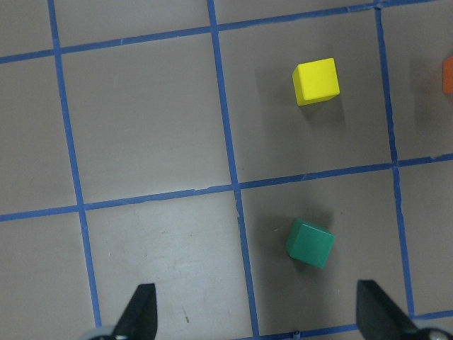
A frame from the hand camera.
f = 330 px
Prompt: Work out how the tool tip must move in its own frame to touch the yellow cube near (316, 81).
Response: 0.102 m right, 0.145 m up, 0.298 m forward.

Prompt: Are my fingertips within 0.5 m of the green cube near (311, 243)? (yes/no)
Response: Yes.

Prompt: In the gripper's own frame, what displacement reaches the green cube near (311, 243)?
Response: 0.098 m right, 0.072 m down, 0.280 m forward.

